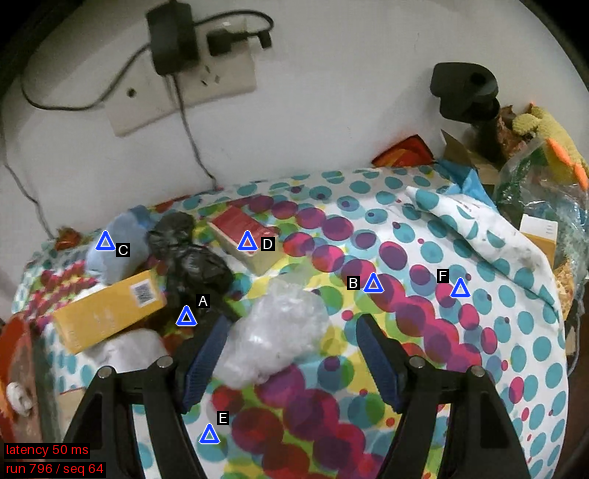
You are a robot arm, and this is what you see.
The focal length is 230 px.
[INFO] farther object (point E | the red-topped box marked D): red-topped box marked D
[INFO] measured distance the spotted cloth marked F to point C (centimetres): 31.6
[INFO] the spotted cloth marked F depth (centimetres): 15.1
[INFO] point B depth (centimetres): 16.6
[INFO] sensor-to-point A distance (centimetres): 15.4
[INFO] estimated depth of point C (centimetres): 15.6
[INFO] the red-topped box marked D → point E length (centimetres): 14.5
